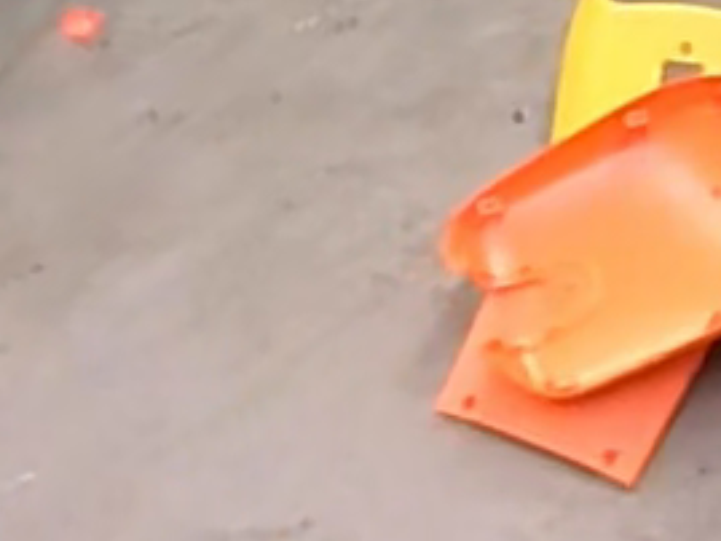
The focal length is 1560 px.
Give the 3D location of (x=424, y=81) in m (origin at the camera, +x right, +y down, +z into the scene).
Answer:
(0.085, -0.249, 2.057)

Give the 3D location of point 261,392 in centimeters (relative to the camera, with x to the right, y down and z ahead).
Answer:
(-10.7, 13.3, 171.2)

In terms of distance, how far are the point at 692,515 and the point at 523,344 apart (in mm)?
256

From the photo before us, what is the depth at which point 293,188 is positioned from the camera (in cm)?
192.5

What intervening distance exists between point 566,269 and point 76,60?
0.768 meters

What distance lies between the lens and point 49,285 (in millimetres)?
1839

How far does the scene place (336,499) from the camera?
161.8cm

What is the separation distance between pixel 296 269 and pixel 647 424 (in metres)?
0.457

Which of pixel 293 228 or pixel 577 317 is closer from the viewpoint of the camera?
pixel 577 317

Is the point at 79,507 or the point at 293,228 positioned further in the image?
the point at 293,228

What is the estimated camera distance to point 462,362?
1.697 meters

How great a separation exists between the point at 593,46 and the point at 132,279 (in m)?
0.608

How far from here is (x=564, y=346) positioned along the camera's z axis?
166.1 cm

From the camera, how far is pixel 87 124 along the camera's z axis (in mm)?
2015

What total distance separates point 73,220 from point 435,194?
433 millimetres

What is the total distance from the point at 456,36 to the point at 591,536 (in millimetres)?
807

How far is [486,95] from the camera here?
203.1 centimetres

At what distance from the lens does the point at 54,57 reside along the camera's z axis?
2103 millimetres

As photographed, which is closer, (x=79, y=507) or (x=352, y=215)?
(x=79, y=507)

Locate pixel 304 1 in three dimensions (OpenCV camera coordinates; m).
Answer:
(-0.076, -0.371, 2.167)

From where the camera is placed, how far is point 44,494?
1650 millimetres
